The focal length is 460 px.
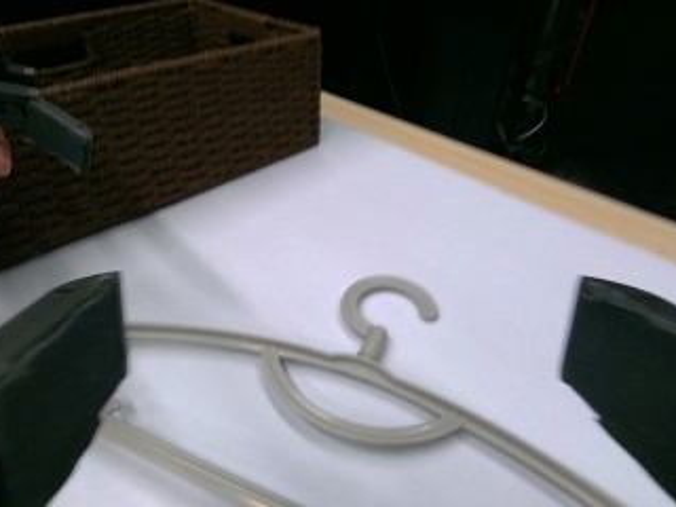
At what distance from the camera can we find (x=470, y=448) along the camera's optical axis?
247 millimetres

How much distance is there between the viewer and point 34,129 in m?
0.229

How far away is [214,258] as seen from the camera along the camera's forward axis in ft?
1.193

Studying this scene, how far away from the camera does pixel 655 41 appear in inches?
49.59

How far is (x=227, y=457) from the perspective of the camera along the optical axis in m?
0.238

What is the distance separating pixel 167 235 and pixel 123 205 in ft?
0.151

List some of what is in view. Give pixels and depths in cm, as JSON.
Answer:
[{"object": "basket", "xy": [167, 117], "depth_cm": 37.5}]

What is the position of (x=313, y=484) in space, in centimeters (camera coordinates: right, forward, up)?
(-1.3, 22.9, -11.6)

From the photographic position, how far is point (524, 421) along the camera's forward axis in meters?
0.260

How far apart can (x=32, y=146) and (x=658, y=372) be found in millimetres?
373

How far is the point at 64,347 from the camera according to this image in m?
0.064

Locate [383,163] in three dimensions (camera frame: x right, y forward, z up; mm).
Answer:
(46, 486, 94)

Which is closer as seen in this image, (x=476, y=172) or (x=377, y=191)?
(x=377, y=191)

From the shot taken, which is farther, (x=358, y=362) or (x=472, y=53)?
(x=472, y=53)

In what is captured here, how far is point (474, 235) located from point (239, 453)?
0.836ft

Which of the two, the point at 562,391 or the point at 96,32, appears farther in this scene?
the point at 96,32

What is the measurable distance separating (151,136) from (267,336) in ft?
0.660

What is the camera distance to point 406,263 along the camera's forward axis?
36.3cm
